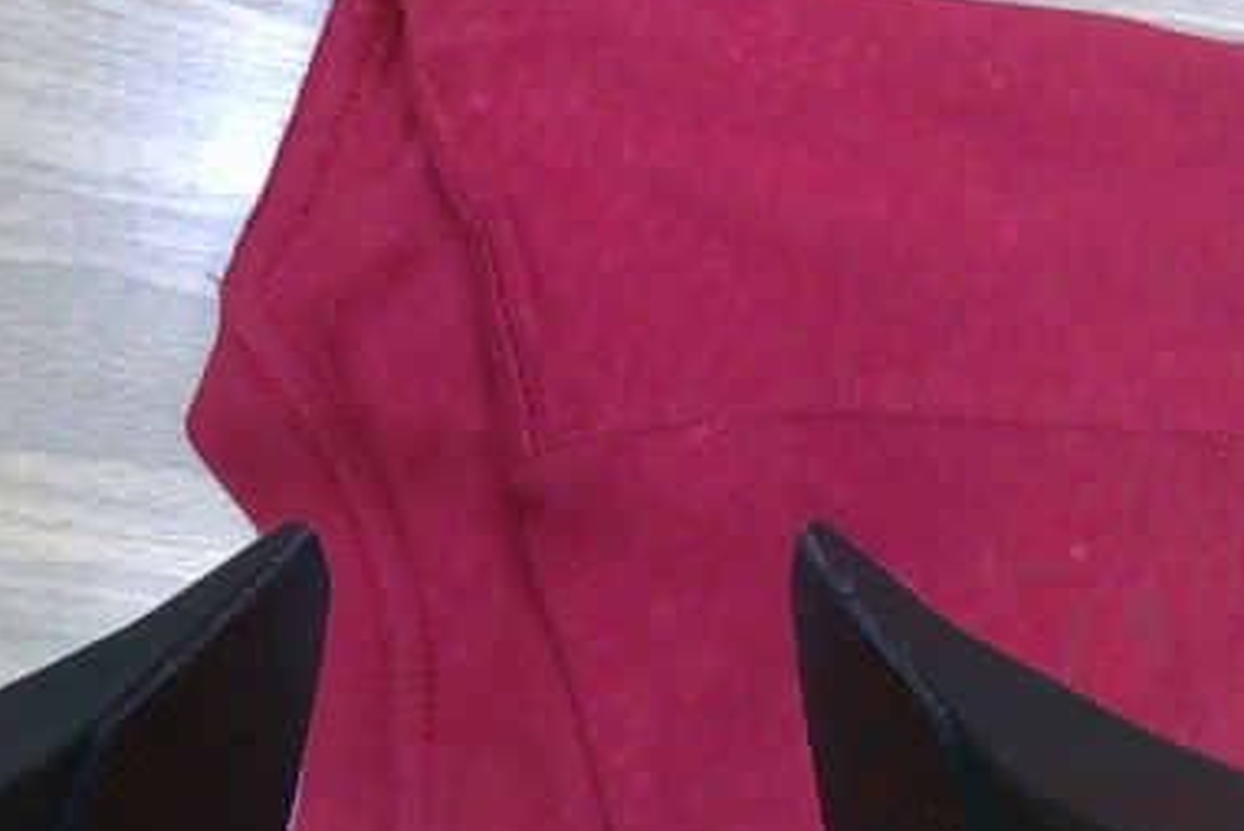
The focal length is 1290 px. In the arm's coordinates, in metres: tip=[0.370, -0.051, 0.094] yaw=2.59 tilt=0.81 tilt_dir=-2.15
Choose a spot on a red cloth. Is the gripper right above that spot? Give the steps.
Red cloth: at (1222, 362)
Going straight down, the gripper lands at: (558, 473)
Error right in the image ≈ 0.116 m
Error up in the image ≈ 0.018 m
Image right, in the arm's axes = (cos(yaw), sin(yaw)) = (cos(2.59), sin(2.59)) = (-0.852, 0.524)
Image up, in the arm's axes = (-sin(yaw), cos(yaw)) = (-0.524, -0.852)
Move = error right × image right + error up × image up = 0.116 × (-0.852, 0.524) + 0.018 × (-0.524, -0.852) = (-0.108, 0.045) m
Goal = tip + move = (0.370, -0.051) + (-0.108, 0.045) = (0.262, -0.006) m
Length of the move = √((-0.108)² + 0.045²) = 0.117 m
Lined up (within 0.02 m)? 0.117 ≥ 0.02, so no
